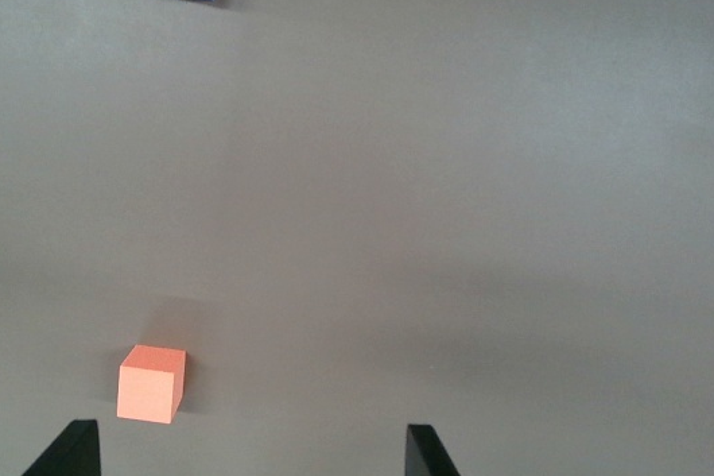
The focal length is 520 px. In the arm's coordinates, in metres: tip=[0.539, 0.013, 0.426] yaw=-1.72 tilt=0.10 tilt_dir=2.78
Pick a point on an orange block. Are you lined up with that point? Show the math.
Orange block: at (150, 384)
Spot straight below the gripper: (285, 216)
Offset right in the picture ≈ -0.149 m
Offset up in the picture ≈ -0.176 m
Picture right, in the arm's axes = (cos(yaw), sin(yaw)) = (cos(-1.72), sin(-1.72)) = (-0.149, -0.989)
Picture up, in the arm's axes = (-sin(yaw), cos(yaw)) = (0.989, -0.149)
Move = offset right × picture right + offset up × picture up = -0.149 × (-0.149, -0.989) + (-0.176) × (0.989, -0.149) = (-0.152, 0.174) m
Target = tip + move = (0.539, 0.013) + (-0.152, 0.174) = (0.387, 0.187) m
Length of the move = √((-0.152)² + 0.174²) = 0.231 m
Lined up (within 0.02 m)? 0.231 ≥ 0.02, so no
